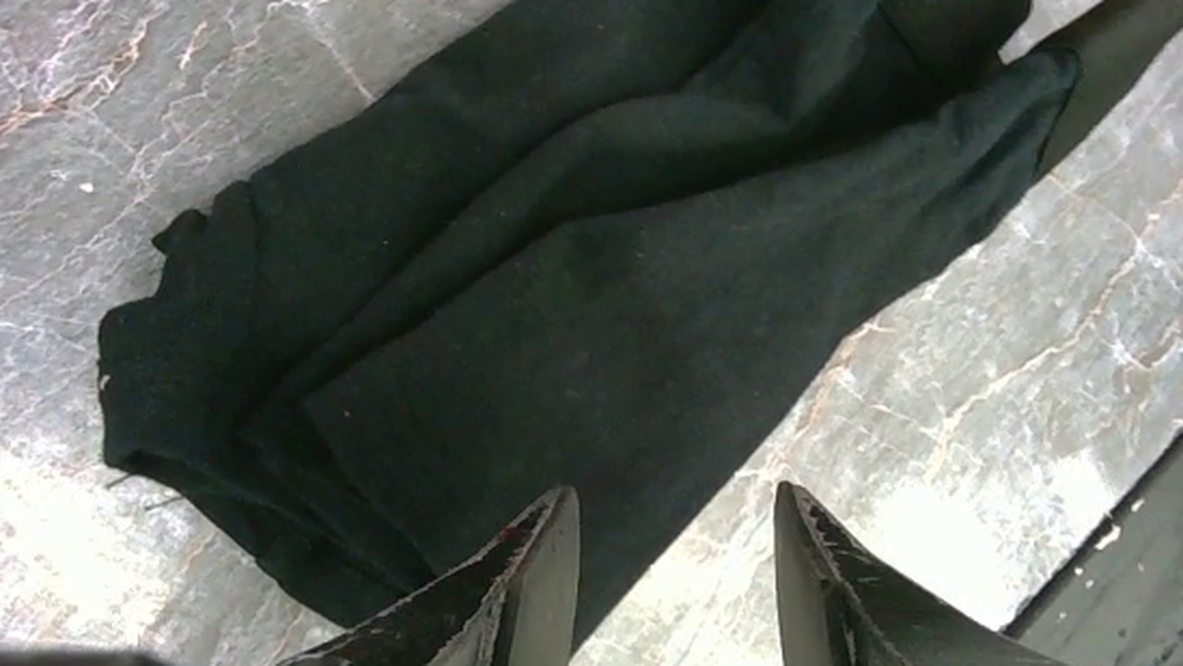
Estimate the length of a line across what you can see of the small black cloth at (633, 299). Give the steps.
True span ≈ 11.1 cm
Opposite edges: (409, 76), (767, 432)
Span in pixels = √((767 − 409)² + (432 − 76)²) = 505 px
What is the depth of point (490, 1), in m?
0.178
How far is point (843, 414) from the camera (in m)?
0.234
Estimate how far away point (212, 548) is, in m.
0.163
